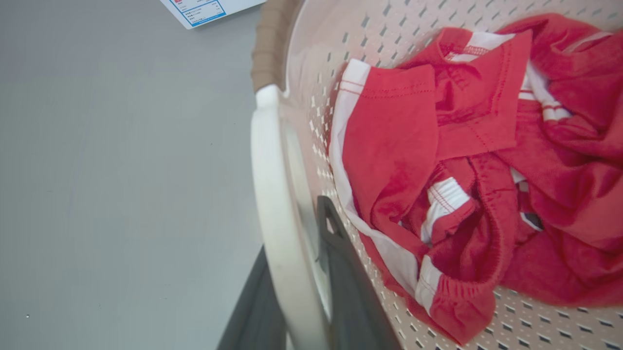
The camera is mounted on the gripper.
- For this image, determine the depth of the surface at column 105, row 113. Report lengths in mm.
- The depth is 303 millimeters.
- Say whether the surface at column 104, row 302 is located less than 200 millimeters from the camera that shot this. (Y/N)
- N
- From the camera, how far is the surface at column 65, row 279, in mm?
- That's 356 millimeters.
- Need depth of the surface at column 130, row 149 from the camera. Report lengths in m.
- Estimated at 0.294 meters.
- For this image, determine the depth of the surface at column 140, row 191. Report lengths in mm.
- Depth: 296 millimeters.
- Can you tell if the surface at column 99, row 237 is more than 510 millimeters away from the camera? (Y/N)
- N
